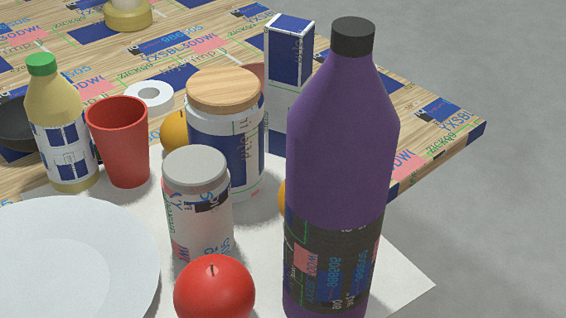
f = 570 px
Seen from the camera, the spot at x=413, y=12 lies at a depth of 274 cm.
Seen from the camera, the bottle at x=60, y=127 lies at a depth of 65 cm.
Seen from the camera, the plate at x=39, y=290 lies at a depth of 59 cm.
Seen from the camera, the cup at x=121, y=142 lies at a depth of 66 cm.
